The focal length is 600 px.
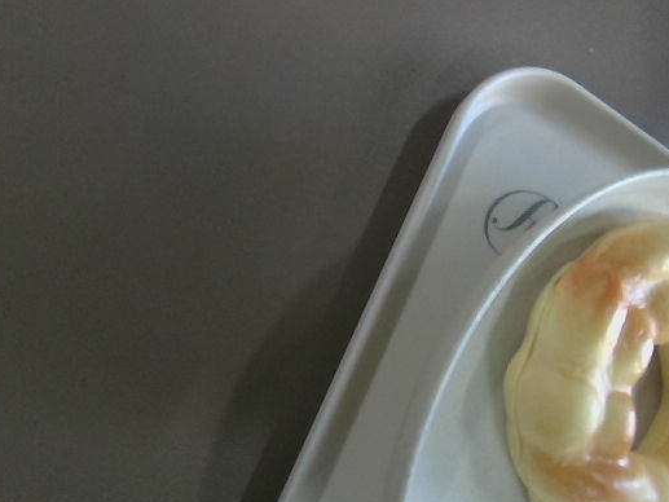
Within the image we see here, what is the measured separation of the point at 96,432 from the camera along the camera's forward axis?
0.521 ft

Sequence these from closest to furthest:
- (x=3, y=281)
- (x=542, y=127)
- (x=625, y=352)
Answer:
(x=3, y=281) → (x=625, y=352) → (x=542, y=127)

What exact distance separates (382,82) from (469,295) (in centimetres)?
7.4

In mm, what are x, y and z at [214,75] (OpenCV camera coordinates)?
(-35, -51, 174)

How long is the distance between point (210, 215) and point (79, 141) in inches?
1.55

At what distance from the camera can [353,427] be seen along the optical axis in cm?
18.2

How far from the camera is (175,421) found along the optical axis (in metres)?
0.166

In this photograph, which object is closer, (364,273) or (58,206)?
(58,206)

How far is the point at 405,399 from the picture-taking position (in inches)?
7.43

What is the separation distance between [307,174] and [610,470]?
0.120 metres

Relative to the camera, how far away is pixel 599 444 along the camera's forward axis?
166 mm

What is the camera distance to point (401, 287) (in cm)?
19.0

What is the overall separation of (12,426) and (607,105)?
0.215 m

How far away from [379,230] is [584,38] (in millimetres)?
110

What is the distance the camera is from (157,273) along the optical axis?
16.6cm

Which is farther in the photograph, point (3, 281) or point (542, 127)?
point (542, 127)

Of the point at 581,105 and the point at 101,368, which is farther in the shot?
the point at 581,105

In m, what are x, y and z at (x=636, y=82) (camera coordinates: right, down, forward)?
(0.114, -0.064, 0.227)

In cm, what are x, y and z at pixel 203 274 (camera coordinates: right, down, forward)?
(-3.7, 0.7, 17.0)

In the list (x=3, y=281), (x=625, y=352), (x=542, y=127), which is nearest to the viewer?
(x=3, y=281)

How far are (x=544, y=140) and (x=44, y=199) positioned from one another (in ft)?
0.532

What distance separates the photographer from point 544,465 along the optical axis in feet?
0.552

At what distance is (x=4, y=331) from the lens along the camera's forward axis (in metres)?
0.153
